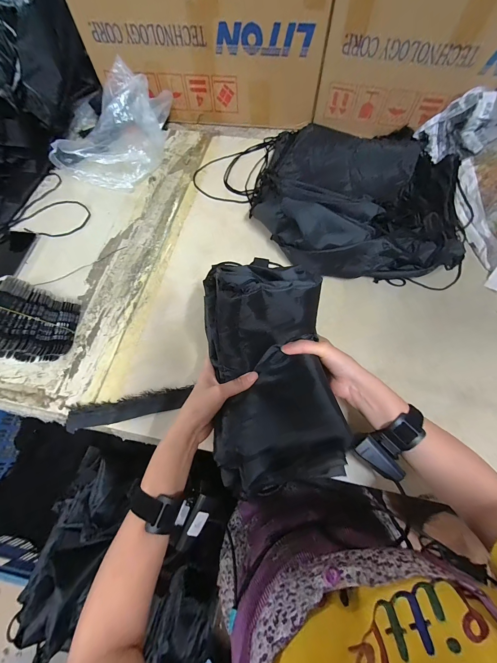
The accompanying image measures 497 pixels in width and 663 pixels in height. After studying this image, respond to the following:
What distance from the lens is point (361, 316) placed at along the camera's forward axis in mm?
499

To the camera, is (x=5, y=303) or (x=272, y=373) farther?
(x=5, y=303)

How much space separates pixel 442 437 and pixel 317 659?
26.5 centimetres

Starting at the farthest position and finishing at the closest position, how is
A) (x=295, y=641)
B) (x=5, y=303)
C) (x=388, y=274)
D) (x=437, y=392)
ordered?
(x=388, y=274) → (x=437, y=392) → (x=5, y=303) → (x=295, y=641)

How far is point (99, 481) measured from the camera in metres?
0.496

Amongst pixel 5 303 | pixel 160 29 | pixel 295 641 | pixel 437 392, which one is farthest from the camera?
pixel 160 29

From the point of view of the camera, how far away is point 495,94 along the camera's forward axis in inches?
22.20

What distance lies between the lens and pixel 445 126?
64.0 centimetres

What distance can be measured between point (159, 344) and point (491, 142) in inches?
32.52

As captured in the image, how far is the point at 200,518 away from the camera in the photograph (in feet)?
1.041

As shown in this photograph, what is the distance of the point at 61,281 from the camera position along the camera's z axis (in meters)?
0.529

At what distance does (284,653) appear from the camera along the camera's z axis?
0.189 m

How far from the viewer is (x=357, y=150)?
2.110 ft

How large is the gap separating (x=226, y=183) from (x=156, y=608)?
86.3 cm

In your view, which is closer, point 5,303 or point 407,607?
point 407,607

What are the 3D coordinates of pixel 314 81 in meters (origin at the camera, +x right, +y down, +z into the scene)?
(0.164, -0.616, 0.646)

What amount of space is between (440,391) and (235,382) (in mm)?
354

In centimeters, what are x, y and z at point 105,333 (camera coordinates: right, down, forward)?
(-26.5, 0.5, 48.6)

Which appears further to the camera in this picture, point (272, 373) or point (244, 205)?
point (244, 205)

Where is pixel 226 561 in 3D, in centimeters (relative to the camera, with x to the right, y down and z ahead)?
(-3.8, 39.2, 44.8)

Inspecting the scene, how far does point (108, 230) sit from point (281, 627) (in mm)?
688

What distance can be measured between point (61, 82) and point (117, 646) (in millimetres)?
1143

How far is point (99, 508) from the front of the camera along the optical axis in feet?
1.602
